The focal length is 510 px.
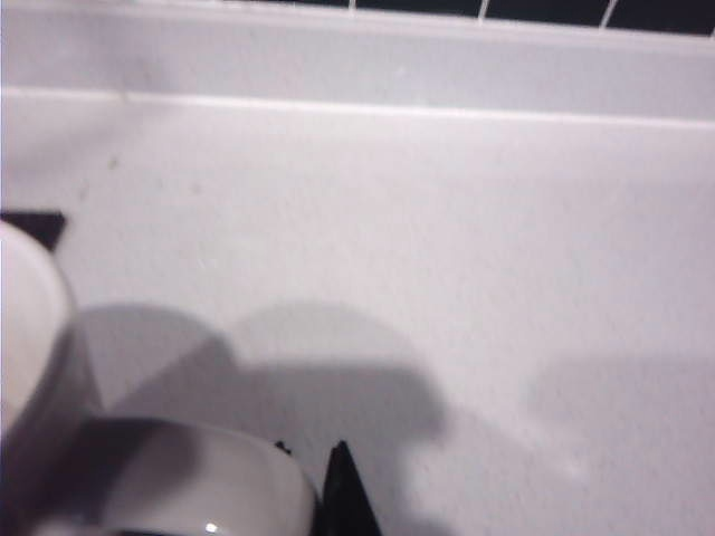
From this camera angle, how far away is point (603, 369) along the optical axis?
0.21 metres

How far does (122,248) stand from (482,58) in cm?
22.8

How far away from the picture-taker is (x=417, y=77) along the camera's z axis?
31.3cm

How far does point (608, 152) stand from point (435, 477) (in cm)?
24.5

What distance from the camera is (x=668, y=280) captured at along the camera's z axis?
24.5cm

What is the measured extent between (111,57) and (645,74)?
0.32 m

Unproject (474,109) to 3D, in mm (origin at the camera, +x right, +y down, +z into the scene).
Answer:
(72, -102, 333)

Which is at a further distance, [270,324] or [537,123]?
[537,123]

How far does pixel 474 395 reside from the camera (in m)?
0.19

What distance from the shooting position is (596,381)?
0.20 m

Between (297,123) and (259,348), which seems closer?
(259,348)

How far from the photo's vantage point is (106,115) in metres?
0.29

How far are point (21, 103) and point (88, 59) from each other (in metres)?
0.05

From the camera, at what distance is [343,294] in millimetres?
219

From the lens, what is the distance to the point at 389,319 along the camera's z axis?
0.21 meters

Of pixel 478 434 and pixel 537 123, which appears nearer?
pixel 478 434

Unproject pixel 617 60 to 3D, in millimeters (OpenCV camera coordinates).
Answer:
(156, -127, 315)

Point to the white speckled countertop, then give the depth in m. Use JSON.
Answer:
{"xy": [425, 247], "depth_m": 0.245}
